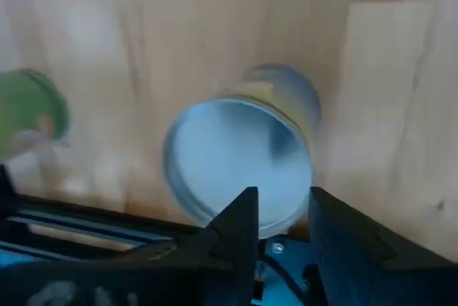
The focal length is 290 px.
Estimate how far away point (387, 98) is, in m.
0.188
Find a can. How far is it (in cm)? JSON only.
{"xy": [17, 108], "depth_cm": 22.3}
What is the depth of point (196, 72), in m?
0.211
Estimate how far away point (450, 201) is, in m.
0.205
